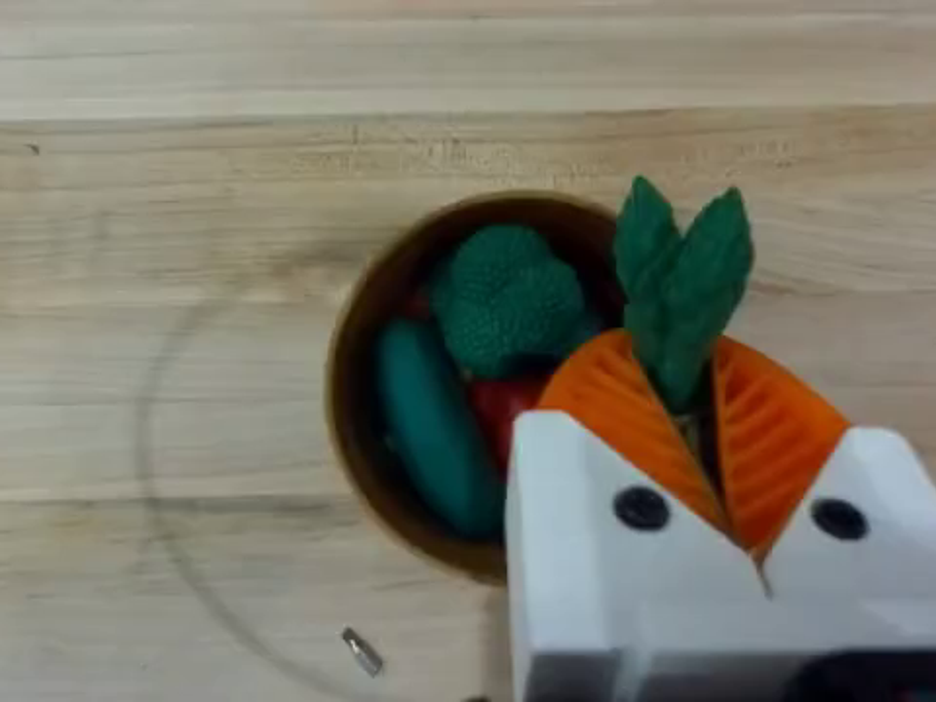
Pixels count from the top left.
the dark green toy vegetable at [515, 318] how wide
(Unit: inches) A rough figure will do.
About 2 inches
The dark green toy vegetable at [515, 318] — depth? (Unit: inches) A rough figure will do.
About 11 inches
